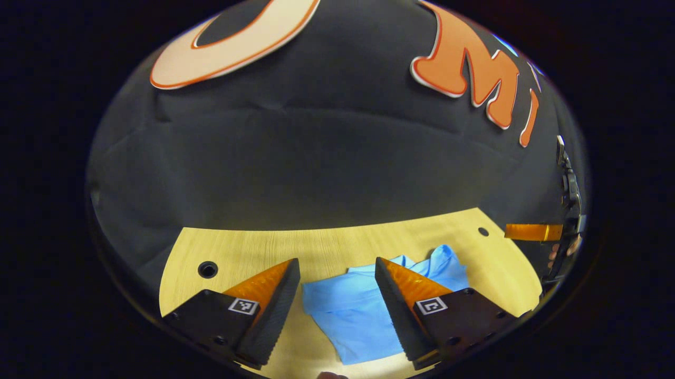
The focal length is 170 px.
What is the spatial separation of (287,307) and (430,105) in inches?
13.13

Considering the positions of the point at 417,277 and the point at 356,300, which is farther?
the point at 356,300

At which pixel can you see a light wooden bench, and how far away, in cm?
(337, 245), 37.9 cm

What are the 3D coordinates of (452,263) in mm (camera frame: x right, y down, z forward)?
(292, 197, 318)

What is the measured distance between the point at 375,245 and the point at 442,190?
231mm

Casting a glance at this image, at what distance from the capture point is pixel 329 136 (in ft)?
0.745

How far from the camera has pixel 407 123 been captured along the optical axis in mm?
226

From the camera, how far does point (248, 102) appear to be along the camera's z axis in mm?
166

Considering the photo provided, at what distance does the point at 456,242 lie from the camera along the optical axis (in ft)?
1.282

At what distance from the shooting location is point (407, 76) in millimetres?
165

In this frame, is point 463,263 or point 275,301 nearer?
point 275,301

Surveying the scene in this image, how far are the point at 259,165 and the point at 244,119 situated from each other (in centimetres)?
8.4

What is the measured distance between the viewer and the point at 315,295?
0.848 ft

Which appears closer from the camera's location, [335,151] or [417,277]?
[417,277]

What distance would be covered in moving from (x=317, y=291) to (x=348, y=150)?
0.288 m

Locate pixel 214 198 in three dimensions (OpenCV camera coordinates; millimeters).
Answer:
(-234, 7, 261)

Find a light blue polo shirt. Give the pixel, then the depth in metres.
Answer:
[350,316], 0.220 metres

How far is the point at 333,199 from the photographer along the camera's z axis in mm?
322

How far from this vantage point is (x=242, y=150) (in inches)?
8.43
